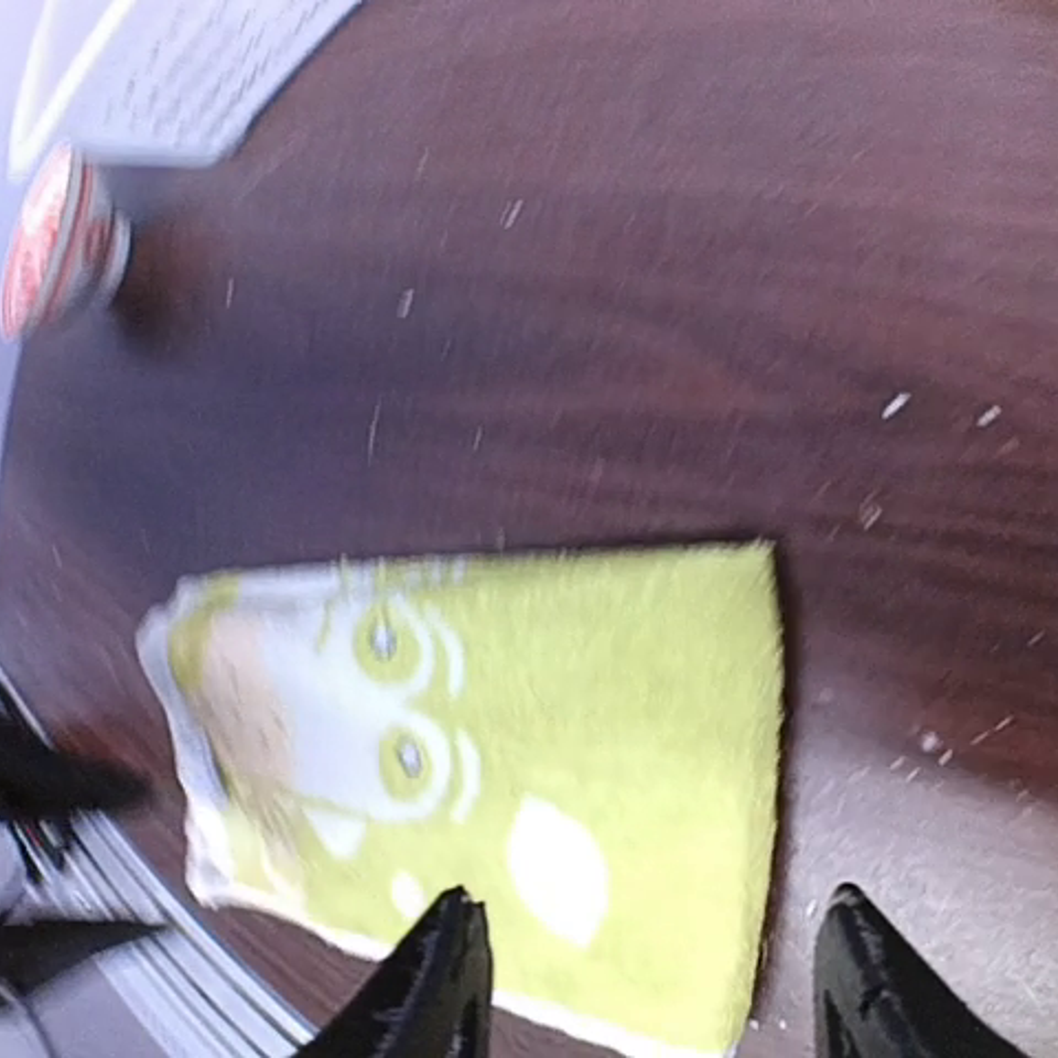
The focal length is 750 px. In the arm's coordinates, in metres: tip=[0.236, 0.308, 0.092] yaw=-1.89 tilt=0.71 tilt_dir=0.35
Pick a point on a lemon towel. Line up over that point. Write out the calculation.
Lemon towel: pixel (530, 732)
Where the gripper would land: (813, 794)
Gap right in the image ~ -0.069 m
Gap up in the image ~ 0.013 m
Image right, in the arm's axes = (cos(yaw), sin(yaw)) = (cos(-1.89), sin(-1.89)) = (-0.314, -0.949)
Image up, in the arm's axes = (-sin(yaw), cos(yaw)) = (0.949, -0.314)
Move = gap right * image right + gap up * image up = -0.069 * (-0.314, -0.949) + 0.013 * (0.949, -0.314) = (0.034, 0.061) m
Target = tip + move = (0.236, 0.308) + (0.034, 0.061) = (0.270, 0.369) m
Distance to move = sqrt(0.034**2 + 0.061**2) = 0.070 m
Lined up already (within 0.02 m)? 0.070 >= 0.02, so no
